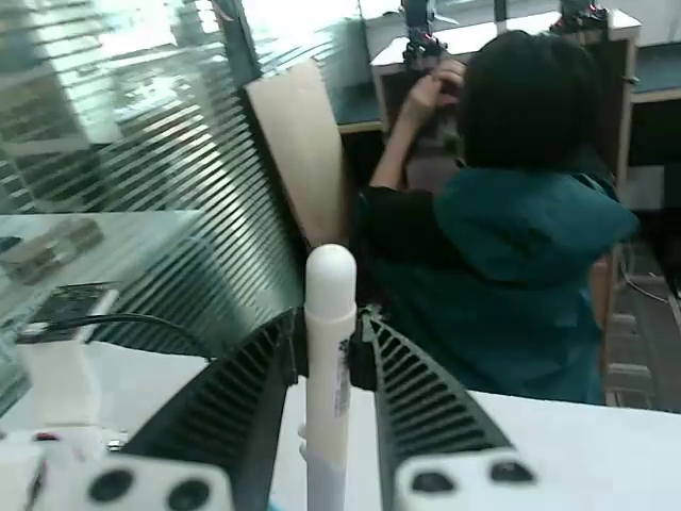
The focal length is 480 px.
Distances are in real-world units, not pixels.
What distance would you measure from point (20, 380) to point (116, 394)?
17.6 centimetres

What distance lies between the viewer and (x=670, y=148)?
1.466 m

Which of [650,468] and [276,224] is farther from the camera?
[276,224]

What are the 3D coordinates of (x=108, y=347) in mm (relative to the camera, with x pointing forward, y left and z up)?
(725, 338, -149)

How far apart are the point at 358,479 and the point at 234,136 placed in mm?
801

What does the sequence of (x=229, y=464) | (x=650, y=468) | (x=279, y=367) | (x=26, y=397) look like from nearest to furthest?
(x=229, y=464), (x=279, y=367), (x=650, y=468), (x=26, y=397)

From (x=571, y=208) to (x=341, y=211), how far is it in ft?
2.589

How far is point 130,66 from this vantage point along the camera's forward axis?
841 mm

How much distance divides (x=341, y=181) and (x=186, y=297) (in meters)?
0.600

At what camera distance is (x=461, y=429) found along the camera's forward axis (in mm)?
89

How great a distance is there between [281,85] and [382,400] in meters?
1.159

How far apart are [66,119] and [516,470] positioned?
0.837 metres

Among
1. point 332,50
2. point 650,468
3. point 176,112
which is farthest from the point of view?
point 332,50

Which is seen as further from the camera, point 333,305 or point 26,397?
point 26,397

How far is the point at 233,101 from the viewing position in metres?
1.062

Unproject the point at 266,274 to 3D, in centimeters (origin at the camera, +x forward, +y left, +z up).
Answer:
(117.1, 16.4, -6.3)

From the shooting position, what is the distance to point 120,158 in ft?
2.726

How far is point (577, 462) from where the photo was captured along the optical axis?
434mm

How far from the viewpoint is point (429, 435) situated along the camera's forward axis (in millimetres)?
89

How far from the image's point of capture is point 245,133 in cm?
109.4

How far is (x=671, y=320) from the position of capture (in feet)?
4.935

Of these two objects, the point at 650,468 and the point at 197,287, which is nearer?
the point at 650,468

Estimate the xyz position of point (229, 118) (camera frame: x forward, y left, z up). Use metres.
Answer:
(1.053, 0.228, 0.281)
